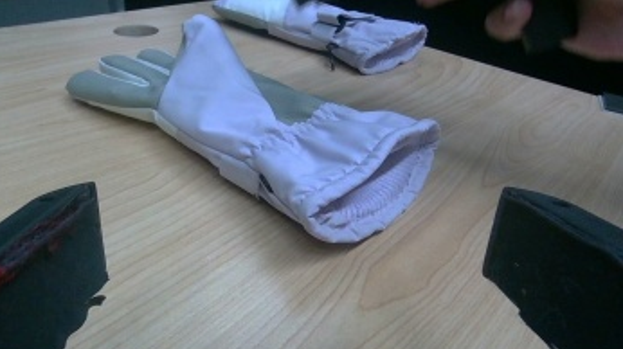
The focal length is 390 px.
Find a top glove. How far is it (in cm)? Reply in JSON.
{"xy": [373, 42], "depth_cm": 36.1}
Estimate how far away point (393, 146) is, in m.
0.182
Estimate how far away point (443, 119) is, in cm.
30.1
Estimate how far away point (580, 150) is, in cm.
27.3
